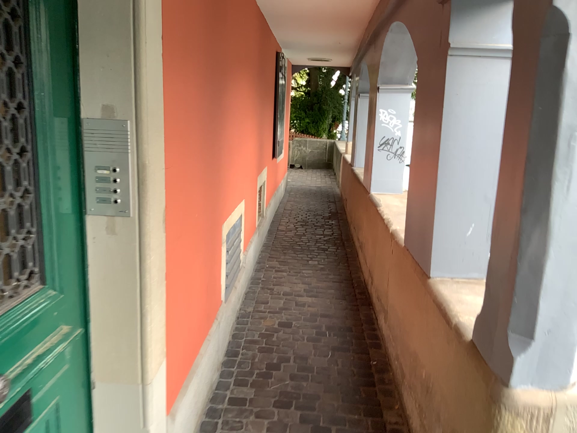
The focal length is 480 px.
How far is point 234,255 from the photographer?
3238mm

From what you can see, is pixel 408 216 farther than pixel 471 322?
Yes

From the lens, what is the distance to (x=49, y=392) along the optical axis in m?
1.24

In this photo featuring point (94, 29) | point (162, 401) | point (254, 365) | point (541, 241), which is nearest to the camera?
point (541, 241)

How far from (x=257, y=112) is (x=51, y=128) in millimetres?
3082

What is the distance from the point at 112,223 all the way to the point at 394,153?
3146 mm

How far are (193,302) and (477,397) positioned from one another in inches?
45.1

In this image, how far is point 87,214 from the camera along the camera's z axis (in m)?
1.43

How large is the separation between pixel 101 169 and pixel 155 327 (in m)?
0.53

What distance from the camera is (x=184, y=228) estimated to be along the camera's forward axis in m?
1.84

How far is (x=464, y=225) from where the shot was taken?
2.06m

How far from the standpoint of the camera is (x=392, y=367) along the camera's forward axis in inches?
106

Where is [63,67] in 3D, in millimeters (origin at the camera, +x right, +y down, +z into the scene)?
(-556, -375, 1214)

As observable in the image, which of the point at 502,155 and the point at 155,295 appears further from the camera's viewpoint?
the point at 155,295

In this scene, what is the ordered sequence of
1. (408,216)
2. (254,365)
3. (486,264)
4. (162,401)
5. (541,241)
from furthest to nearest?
(254,365) → (408,216) → (486,264) → (162,401) → (541,241)

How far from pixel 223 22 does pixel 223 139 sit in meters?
0.59

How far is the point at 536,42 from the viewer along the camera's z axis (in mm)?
1155

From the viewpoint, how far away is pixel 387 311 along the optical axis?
295 cm

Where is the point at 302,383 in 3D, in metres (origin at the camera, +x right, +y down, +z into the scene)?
(0.10, 0.88, 2.54)

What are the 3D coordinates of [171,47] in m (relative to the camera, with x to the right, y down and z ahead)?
(-0.36, -0.54, 1.55)

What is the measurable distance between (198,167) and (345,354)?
1510 millimetres

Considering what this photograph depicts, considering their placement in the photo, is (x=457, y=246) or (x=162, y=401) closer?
(x=162, y=401)

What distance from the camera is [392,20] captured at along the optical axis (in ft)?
11.6
